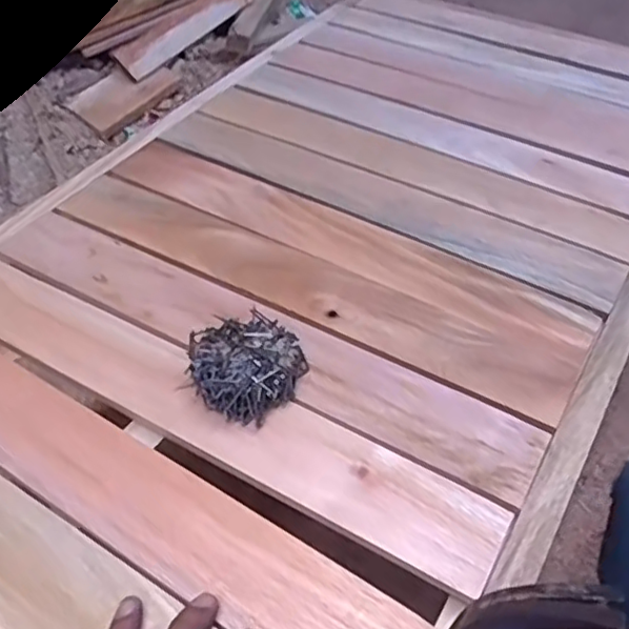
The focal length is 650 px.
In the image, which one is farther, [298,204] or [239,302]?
[298,204]

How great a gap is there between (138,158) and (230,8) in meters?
1.038

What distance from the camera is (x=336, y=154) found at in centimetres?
75.2

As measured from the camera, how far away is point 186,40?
1565 millimetres

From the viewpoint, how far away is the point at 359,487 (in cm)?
45.6

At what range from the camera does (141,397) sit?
50.7 centimetres

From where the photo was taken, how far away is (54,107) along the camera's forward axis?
141.3 cm

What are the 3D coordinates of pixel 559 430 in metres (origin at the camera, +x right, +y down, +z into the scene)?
(0.184, 0.087, 0.491)

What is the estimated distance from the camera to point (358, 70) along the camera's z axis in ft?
2.970

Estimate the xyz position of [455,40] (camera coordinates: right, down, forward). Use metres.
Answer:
(0.208, -0.402, 0.961)

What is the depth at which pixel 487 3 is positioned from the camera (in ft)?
7.382

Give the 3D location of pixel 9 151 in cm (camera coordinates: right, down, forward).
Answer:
(-63.2, -33.7, 135.7)

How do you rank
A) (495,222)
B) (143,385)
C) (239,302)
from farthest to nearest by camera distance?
(495,222), (239,302), (143,385)

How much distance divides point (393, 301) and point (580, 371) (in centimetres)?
16.5

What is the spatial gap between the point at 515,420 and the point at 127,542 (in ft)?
0.961

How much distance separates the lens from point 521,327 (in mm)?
565

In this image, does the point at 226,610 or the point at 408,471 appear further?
the point at 408,471

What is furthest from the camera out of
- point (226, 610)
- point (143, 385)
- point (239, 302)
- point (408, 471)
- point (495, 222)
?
point (495, 222)

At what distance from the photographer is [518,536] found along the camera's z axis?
1.440 ft

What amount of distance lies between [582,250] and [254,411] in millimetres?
362

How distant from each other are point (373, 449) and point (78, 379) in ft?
0.791

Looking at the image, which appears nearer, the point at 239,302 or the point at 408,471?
the point at 408,471

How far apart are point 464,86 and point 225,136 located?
330mm
